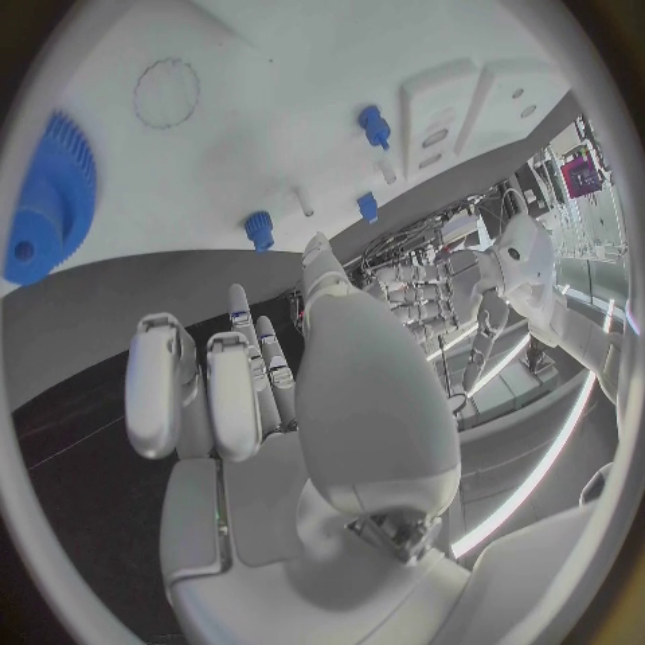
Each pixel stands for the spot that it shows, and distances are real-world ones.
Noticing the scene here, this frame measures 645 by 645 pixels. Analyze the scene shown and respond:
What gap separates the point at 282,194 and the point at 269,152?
4.1cm

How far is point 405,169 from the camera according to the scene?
144mm

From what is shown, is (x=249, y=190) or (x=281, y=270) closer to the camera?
(x=249, y=190)

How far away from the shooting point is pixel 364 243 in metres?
0.467

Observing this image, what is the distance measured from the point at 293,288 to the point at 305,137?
50.0 cm

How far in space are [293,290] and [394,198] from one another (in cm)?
40.8

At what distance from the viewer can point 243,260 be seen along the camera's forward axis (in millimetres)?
199

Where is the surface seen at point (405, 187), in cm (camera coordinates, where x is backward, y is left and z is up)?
(-19.5, -11.5, 14.1)

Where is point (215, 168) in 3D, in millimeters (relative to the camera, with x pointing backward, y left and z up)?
(-70, 51, 62)

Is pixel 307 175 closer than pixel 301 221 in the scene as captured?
Yes

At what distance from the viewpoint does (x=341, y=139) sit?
91mm

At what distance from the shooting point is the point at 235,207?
0.107 meters

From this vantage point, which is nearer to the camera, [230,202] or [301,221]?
[230,202]

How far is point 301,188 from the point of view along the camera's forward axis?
0.125 metres

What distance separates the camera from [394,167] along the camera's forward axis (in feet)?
0.465

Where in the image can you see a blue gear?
[53,182]

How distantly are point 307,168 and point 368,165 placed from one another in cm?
6.1

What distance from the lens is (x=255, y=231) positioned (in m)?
0.127
